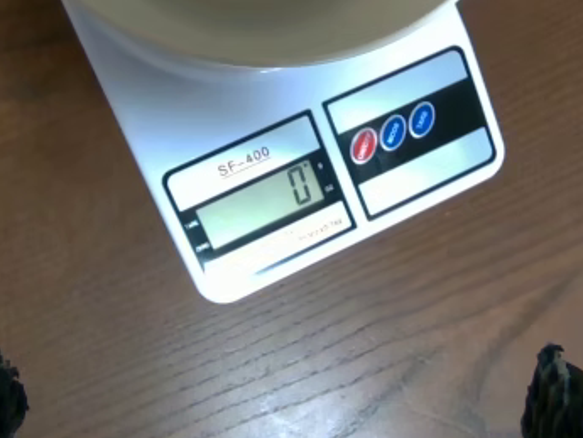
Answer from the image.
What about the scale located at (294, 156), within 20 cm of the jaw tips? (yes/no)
yes

